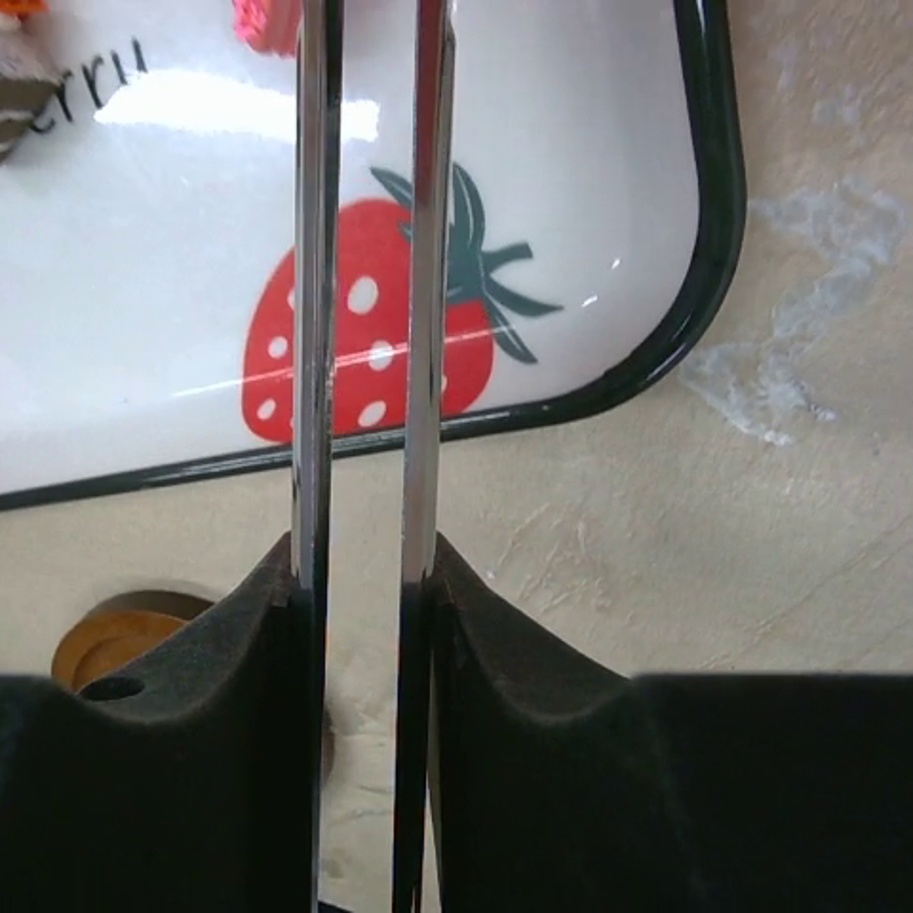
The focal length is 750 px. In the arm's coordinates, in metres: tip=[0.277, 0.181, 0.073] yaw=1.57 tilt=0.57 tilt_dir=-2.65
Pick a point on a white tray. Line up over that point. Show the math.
White tray: at (82, 280)
Where the gripper would land: (432, 439)
Gap right in the picture ≈ -0.101 m
Gap up in the picture ≈ 0.040 m
Picture right, in the arm's axes = (cos(yaw), sin(yaw)) = (cos(1.57), sin(1.57)) = (0.001, 1.000)
Picture up, in the arm's axes = (-sin(yaw), cos(yaw)) = (-1.000, 0.001)
Move = gap right × picture right + gap up × picture up = -0.101 × (0.001, 1.000) + 0.040 × (-1.000, 0.001) = (-0.040, -0.101) m
Target = tip + move = (0.277, 0.181) + (-0.040, -0.101) = (0.237, 0.080) m
Distance to move = √((-0.040)² + (-0.101)²) = 0.109 m
Lined up already (within 0.02 m)? 0.109 ≥ 0.02, so no
